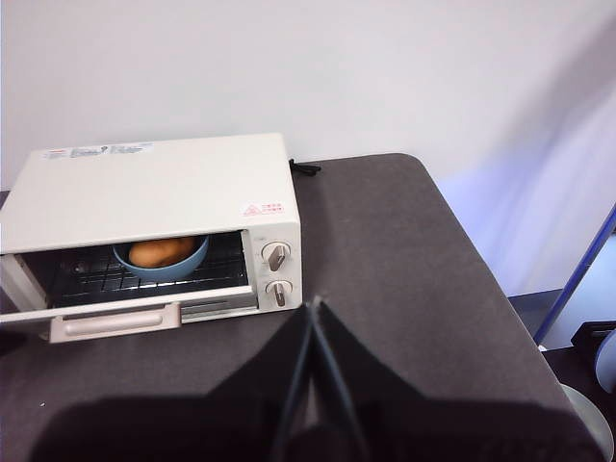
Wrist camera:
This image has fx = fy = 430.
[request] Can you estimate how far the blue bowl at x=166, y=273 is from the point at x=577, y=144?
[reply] ~103.6 centimeters
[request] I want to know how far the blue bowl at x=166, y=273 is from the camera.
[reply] 55.2 centimeters or so.
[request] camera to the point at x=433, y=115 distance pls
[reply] The camera is 93.8 centimeters from the point at x=433, y=115.
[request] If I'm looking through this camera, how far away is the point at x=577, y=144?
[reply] Estimated at 109.1 centimeters.
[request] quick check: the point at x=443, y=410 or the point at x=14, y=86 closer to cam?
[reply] The point at x=443, y=410, by the look of it.
